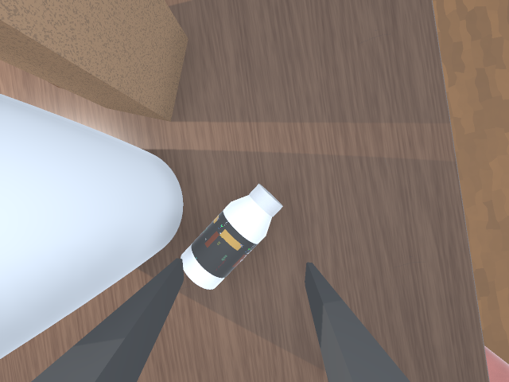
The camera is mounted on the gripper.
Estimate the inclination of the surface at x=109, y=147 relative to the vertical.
4°.
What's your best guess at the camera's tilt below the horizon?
83°.
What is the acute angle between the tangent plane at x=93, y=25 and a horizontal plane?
90°.
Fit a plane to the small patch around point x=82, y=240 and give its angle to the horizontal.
88°.
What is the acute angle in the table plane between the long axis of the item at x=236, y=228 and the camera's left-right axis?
47°.
